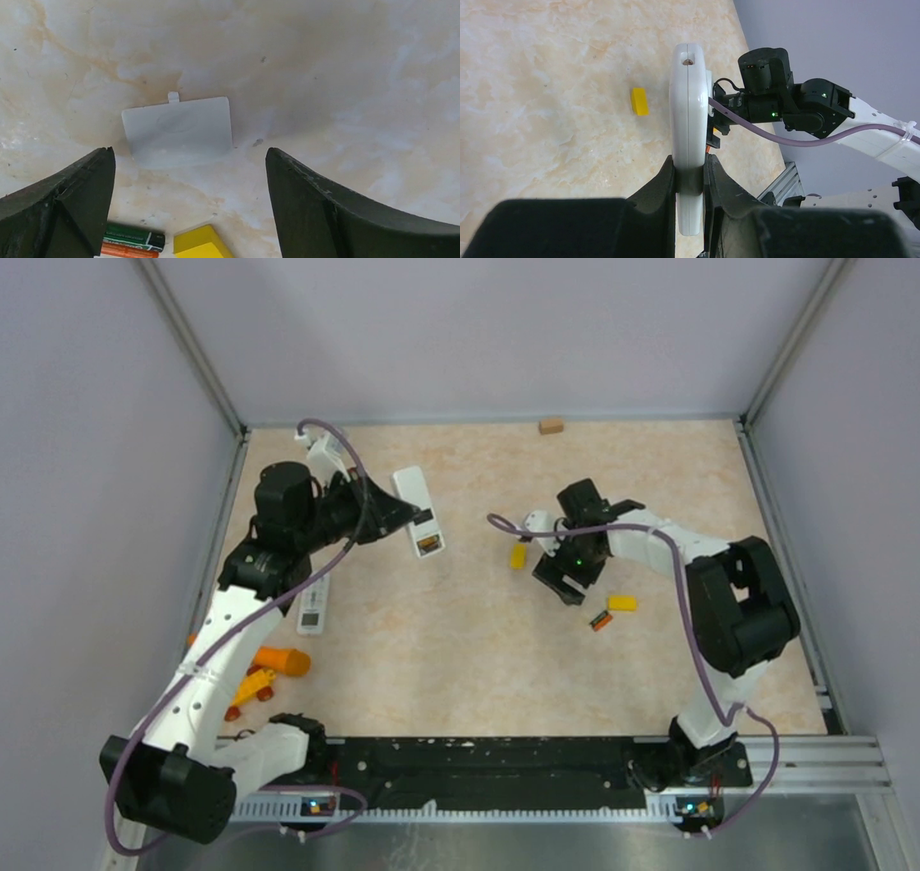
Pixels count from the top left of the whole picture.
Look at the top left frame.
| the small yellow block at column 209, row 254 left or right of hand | right |
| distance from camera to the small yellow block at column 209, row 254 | 18.7 centimetres |
